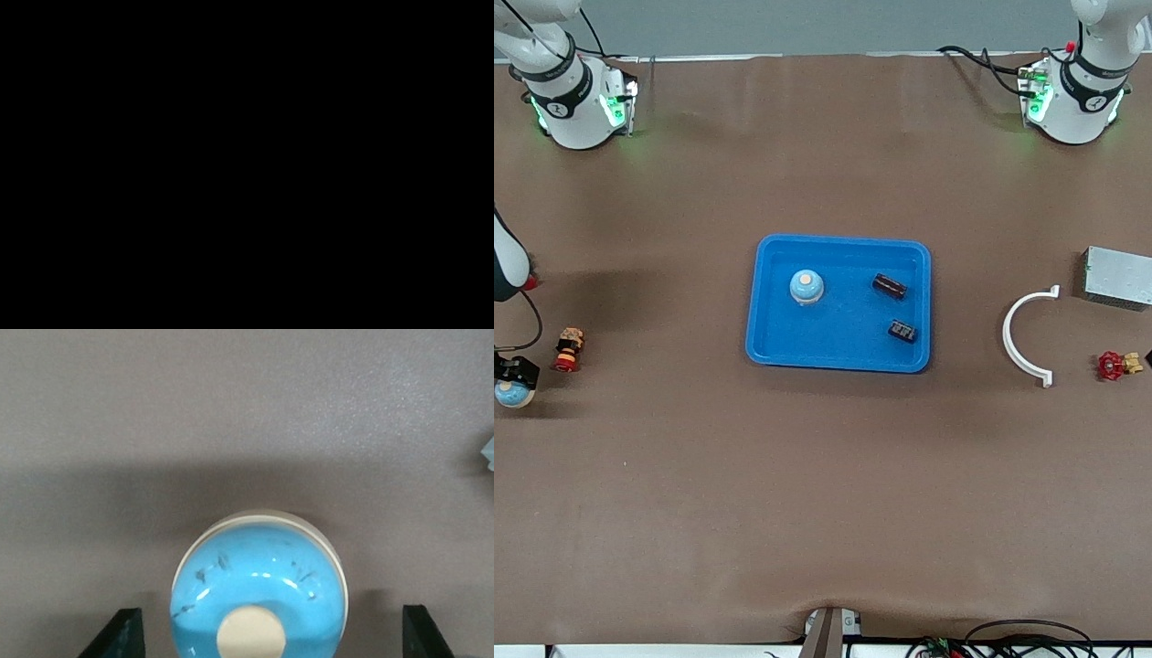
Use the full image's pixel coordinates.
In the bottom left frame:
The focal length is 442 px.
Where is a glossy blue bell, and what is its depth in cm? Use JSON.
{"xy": [257, 620], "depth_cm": 12.6}
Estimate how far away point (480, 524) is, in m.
0.167
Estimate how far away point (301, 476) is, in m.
0.167
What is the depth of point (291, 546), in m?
0.142
